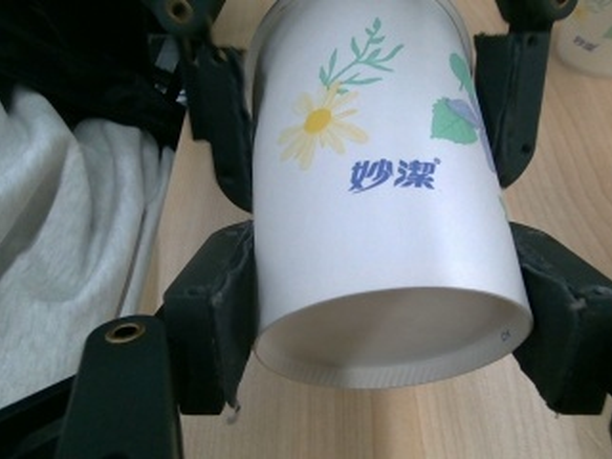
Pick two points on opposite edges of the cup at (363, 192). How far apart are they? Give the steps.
Real size ≈ 4.9 cm
Edges: (252, 196), (501, 189)
Size in the image = √((501 - 252)² + (196 - 189)²) = 249 px
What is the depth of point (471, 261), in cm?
6.7
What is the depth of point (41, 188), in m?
0.21
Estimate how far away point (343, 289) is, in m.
0.06
